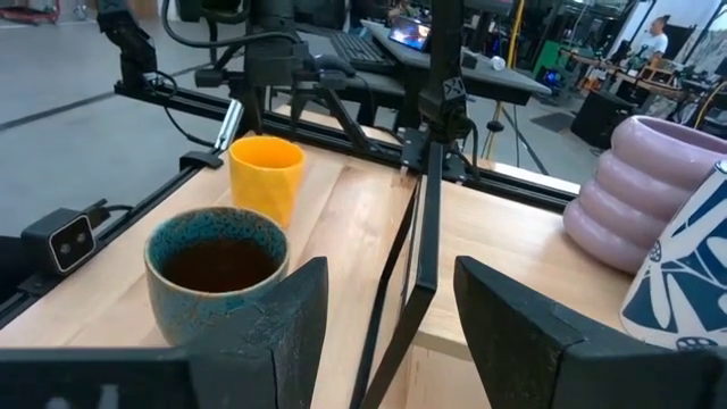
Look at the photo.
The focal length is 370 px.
1. tool tip to the dark mug at [216, 250], distance please
(in m)
0.244 m
2. In which direction and by how much should the end effector translate sideways to align with the speckled mug at [187, 310]? (in m)
0.121 m to the left
3. Is the white mug at [675, 305] within a radius of 0.4 m around the gripper fingertips?
Yes
4. How far must you still advance to be level with the speckled mug at [187, 310]? (in m)
0.100 m
